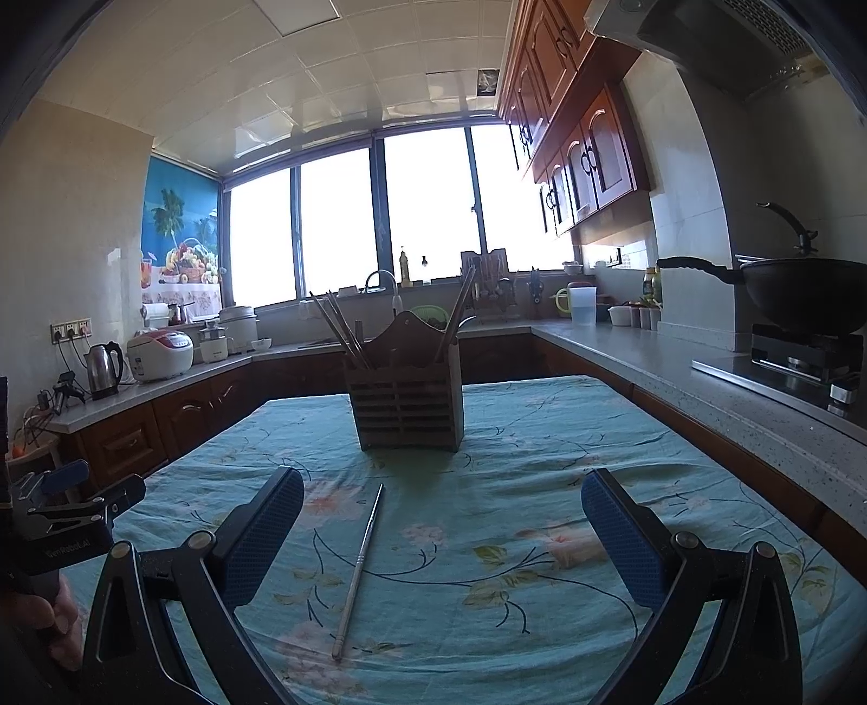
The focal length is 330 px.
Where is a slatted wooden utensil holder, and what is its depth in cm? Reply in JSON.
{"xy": [407, 402], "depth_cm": 40.5}
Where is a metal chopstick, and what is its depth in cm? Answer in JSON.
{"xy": [368, 532], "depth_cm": 25.4}
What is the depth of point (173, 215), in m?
1.430
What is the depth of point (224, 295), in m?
2.056
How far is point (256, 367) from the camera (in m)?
1.498
